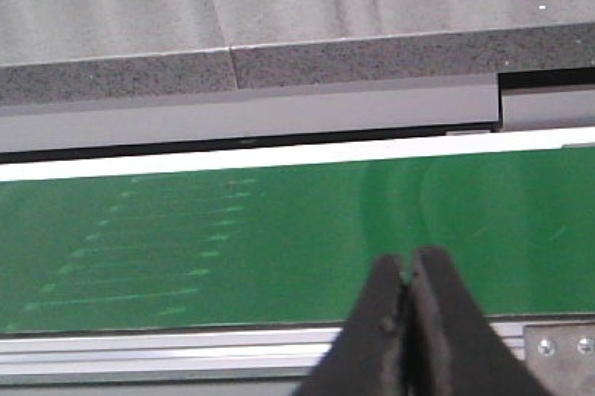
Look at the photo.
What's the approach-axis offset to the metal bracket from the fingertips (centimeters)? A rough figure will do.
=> Roughly 15 centimetres.
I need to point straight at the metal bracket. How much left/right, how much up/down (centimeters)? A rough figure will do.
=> 6 centimetres to the right, 13 centimetres down.
